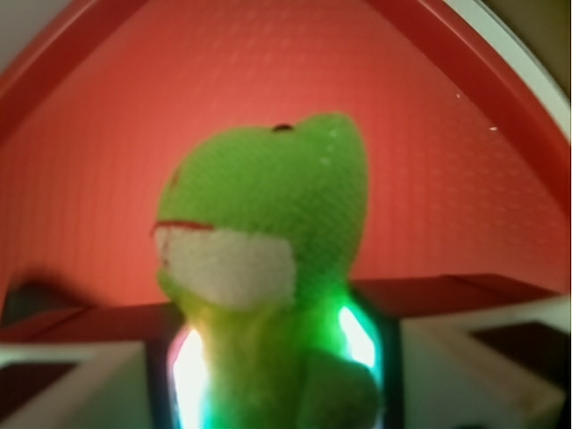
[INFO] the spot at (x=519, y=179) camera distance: 0.139 m
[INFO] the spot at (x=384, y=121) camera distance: 0.139 m
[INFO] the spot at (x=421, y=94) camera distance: 0.139 m
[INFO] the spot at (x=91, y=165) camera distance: 0.137 m
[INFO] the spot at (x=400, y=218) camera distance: 0.138 m
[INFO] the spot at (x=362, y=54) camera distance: 0.140 m
